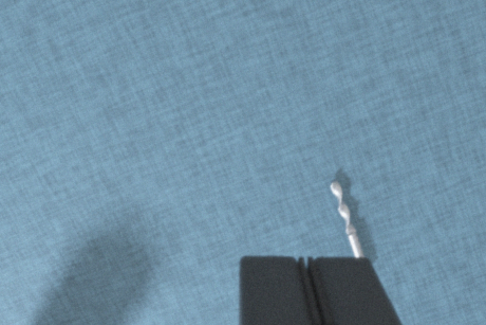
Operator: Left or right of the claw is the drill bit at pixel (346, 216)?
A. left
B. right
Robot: B. right
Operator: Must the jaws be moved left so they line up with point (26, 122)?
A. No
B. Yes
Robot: B. Yes
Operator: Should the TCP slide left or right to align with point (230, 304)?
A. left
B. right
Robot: A. left
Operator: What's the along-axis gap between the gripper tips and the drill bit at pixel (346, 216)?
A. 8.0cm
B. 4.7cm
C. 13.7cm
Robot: C. 13.7cm
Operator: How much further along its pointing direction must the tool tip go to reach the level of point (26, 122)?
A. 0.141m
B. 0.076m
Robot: A. 0.141m
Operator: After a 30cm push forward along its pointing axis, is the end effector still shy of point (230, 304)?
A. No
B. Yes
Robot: A. No
